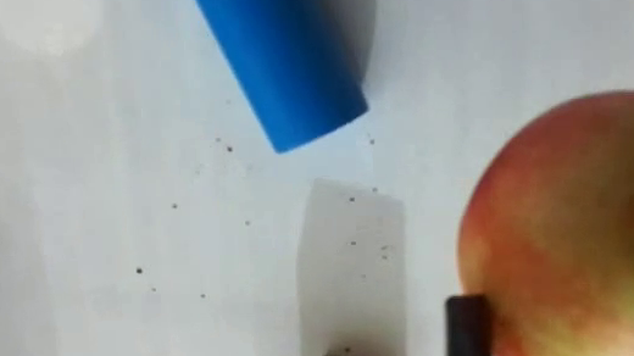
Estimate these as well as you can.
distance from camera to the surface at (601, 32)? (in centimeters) approximately 24.1 cm
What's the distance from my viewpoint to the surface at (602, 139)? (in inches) approximately 5.8 in
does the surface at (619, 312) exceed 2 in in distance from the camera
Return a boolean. true
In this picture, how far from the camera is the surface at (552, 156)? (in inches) approximately 5.9 in
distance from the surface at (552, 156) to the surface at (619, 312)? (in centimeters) approximately 3.0 cm
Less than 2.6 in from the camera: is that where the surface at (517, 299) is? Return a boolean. false
